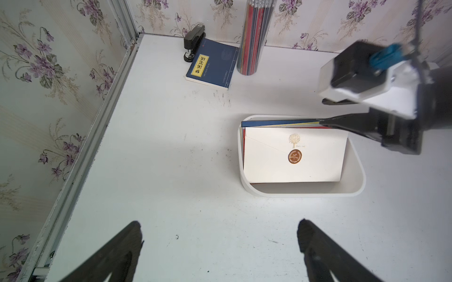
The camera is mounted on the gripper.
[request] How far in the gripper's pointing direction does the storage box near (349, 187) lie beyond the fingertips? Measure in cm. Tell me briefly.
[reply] The storage box near (349, 187): 19 centimetres.
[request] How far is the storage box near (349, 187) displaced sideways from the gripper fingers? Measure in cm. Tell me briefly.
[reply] Looks like 26 centimetres right.
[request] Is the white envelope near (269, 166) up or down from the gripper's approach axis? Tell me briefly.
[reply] Go down.
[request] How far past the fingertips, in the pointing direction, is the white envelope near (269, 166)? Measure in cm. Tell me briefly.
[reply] Something like 20 centimetres.
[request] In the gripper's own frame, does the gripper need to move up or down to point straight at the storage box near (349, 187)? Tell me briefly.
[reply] The gripper should go down.
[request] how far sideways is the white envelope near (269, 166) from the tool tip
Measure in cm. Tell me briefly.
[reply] Roughly 9 centimetres right for the white envelope near (269, 166).
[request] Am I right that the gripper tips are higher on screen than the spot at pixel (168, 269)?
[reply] Yes.
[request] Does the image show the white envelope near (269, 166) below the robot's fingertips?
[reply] No.
